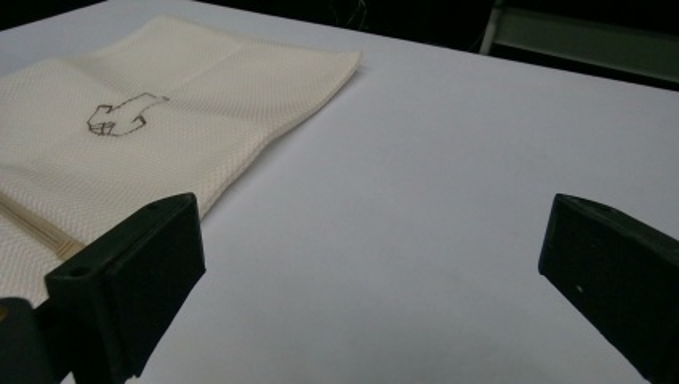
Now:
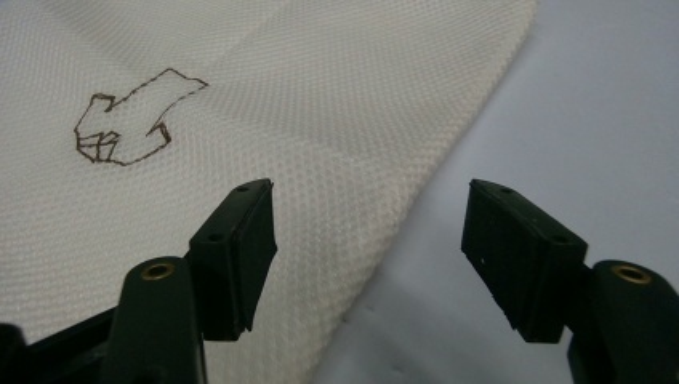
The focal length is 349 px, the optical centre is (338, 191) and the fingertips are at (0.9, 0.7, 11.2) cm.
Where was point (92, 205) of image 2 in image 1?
[99, 153]
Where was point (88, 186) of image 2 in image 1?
[96, 146]
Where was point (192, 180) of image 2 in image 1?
[158, 139]
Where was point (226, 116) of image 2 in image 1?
[179, 111]
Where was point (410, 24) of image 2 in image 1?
[291, 67]
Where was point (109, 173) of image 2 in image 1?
[109, 140]
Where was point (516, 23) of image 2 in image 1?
[349, 64]
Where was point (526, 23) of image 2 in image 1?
[353, 65]
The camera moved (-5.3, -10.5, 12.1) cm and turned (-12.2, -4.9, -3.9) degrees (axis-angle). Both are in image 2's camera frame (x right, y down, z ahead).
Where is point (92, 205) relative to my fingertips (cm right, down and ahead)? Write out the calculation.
Match in image 1: (99, 153)
Lens distortion: small
Without the rotation = (99, 153) rotated by (12.2, 4.9, 3.9) degrees = (135, 64)
Disparity in y = 64 - 205 = -141 px
Pixels from centre = 64 - 191 = -127 px
Depth = (focal length · move down - pixels from centre · move ahead) / disparity = (349 · (-10.5) - (-127) · 12.1) / (-141) = (-3664.5 - (-1536.7)) / (-141) = -2127.8 / (-141) = 15.1 cm
Right of the camera = (x - centre x) · depth / focal length = (92 - 338) · 15.1 / 349 = -10.6 cm
Down from the camera = (y - centre y) · depth / focal length = (205 - 191) · 15.1 / 349 = 0.6 cm
Offset = (right, down, depth) - fingertips = (-10.6, 0.6, 15.1) - (0.9, 0.7, 11.2) = (-11.5, -0.1, 3.9) cm
Is that point where the fingertips would close? no
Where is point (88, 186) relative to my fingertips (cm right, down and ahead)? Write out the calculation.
Match in image 1: (96, 146)
Lens distortion: small
Without the rotation = (96, 146) rotated by (12.2, 4.9, 3.9) degrees = (132, 56)
Disparity in y = 56 - 186 = -130 px
Pixels from centre = 56 - 191 = -135 px
Depth = (focal length · move down - pixels from centre · move ahead) / disparity = (349 · (-10.5) - (-135) · 12.1) / (-130) = (-3664.5 - (-1633.5)) / (-130) = -2031 / (-130) = 15.6 cm
Right of the camera = (x - centre x) · depth / focal length = (88 - 338) · 15.6 / 349 = -11.2 cm
Down from the camera = (y - centre y) · depth / focal length = (186 - 191) · 15.6 / 349 = -0.2 cm
Offset = (right, down, depth) - fingertips = (-11.2, -0.2, 15.6) - (0.9, 0.7, 11.2) = (-12.1, -0.9, 4.4) cm
Is that point where the fingertips would close? no
